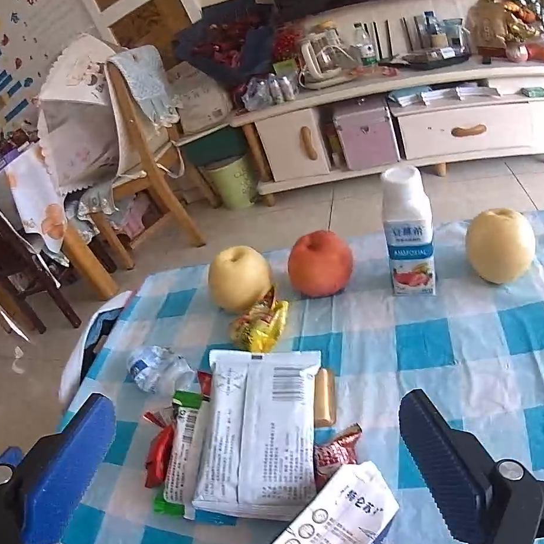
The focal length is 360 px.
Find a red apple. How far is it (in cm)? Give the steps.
Pixel: (322, 258)
Edge pixels: (287, 269), (353, 258)
Apparent size = √((353 - 287)² + (269 - 258)²) = 67 px
Physical size ≈ 7.5 cm
Depth = focal length · physical size / apparent size = 360 · 7.5 / 67 = 40.3 cm
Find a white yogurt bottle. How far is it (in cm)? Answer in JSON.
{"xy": [407, 212], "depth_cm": 30.9}
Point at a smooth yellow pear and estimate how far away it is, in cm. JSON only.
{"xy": [499, 242], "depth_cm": 29.9}
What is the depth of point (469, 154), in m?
1.172
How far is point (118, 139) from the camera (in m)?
1.292
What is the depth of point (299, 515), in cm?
21.2
